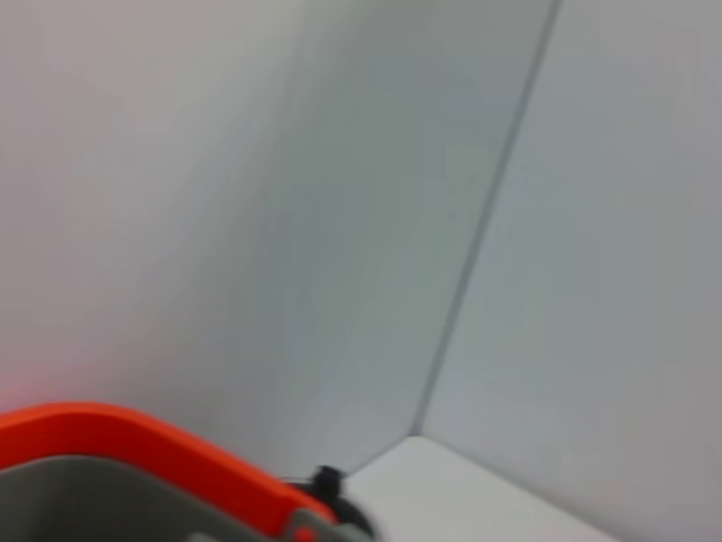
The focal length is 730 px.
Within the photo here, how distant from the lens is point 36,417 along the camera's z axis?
1.078 feet

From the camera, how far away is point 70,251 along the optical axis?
1.063 feet

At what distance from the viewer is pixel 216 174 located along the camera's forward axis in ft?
1.269

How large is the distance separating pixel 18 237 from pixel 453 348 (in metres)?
0.563

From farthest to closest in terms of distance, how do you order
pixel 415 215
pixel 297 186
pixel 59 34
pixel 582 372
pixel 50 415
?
1. pixel 582 372
2. pixel 415 215
3. pixel 297 186
4. pixel 50 415
5. pixel 59 34

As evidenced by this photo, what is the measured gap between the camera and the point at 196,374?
0.436 metres

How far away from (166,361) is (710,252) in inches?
20.23

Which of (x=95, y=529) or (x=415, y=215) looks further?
(x=415, y=215)

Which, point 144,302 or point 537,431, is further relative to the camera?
point 537,431

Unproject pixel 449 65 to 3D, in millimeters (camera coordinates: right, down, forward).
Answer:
(69, -159, 572)

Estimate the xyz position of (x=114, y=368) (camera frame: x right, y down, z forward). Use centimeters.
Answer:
(-12.5, 5.0, 37.4)

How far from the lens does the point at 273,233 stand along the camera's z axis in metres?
0.450

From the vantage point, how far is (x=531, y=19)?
679mm

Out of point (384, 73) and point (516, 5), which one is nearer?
point (384, 73)

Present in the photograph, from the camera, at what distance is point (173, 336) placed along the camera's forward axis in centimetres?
40.5

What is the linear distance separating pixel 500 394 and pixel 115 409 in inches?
20.25

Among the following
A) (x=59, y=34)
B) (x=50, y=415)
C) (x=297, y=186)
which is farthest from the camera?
(x=297, y=186)

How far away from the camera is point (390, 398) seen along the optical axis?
0.728 meters

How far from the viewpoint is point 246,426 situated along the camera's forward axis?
507 mm

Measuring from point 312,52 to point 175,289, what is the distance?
153 millimetres

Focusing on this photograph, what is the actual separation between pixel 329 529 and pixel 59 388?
0.143 m

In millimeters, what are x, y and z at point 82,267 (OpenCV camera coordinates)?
(-125, -2, 334)

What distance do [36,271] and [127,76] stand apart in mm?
91
